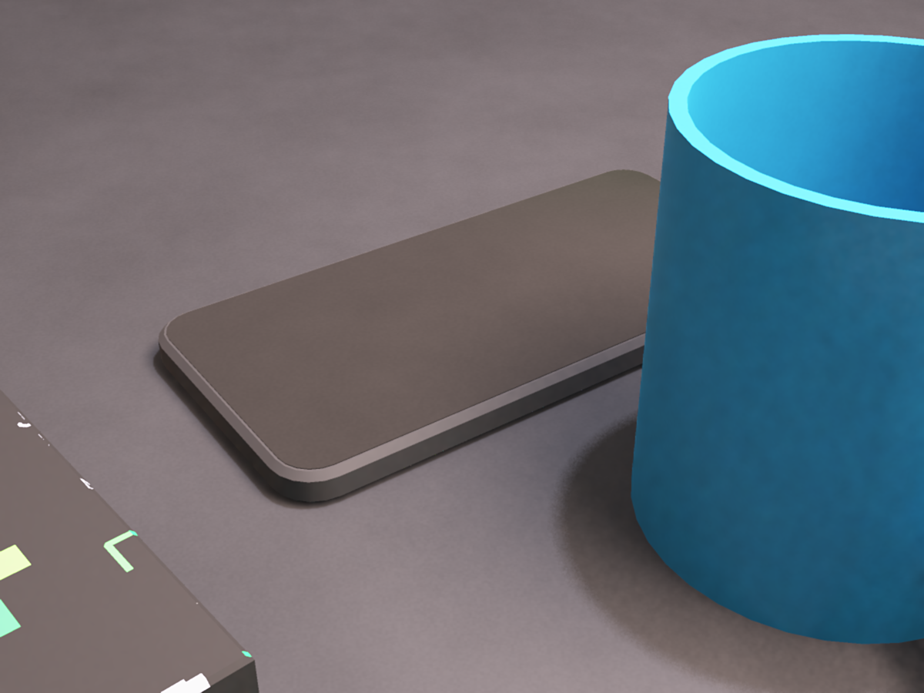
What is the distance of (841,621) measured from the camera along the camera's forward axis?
21.1 centimetres

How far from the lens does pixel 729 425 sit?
0.662ft

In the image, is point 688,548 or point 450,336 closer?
point 688,548

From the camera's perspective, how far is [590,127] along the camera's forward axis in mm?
395

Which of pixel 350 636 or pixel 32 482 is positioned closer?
pixel 32 482

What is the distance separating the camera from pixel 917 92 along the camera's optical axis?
0.753ft

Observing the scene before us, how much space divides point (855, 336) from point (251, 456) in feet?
0.409

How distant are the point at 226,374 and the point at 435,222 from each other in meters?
0.096

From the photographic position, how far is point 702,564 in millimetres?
221

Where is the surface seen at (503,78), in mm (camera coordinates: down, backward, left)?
(-94, -430, -14)

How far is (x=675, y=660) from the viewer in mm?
211

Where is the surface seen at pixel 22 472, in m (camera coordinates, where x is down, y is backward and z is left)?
(0.020, -0.192, 0.069)

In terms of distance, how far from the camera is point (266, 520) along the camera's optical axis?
0.789 feet

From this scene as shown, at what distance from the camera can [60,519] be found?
0.601 feet

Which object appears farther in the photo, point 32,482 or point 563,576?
point 563,576

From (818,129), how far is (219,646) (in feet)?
0.489

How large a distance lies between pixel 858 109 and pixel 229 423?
0.139 m

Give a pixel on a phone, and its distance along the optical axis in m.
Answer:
(425, 336), 0.279 m
